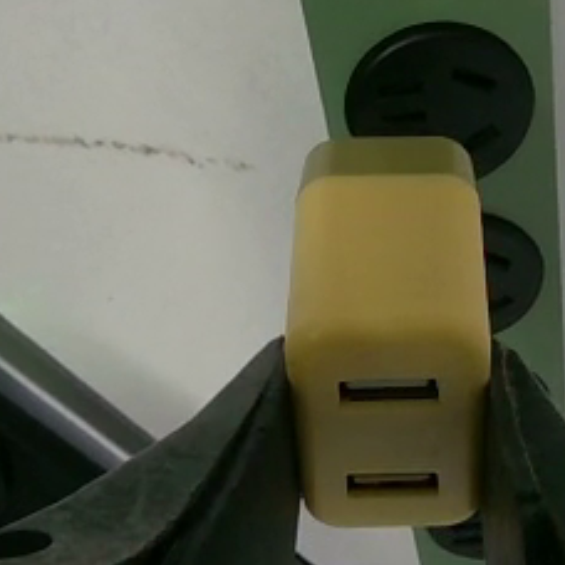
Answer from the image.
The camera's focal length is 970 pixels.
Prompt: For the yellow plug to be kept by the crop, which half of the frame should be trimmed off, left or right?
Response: Left

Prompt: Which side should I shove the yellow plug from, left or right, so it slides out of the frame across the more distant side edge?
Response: Right

